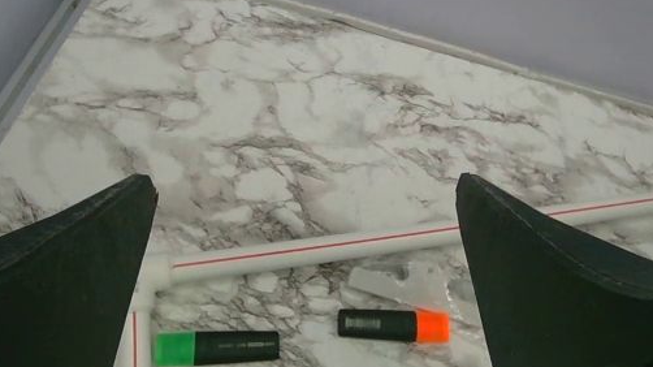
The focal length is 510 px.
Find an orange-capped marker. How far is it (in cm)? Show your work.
Location: (423, 327)
Edge pixels: (338, 324), (448, 328)
Apparent size = √((448 − 338)² + (328 − 324)²) = 110 px
True size ≈ 10.5 cm
Distance from the camera = focal length × true size ÷ apparent size = 510 × 10.5 ÷ 110 = 48.7 cm
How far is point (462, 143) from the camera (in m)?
0.607
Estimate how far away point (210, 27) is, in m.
0.626
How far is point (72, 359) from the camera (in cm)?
10.2
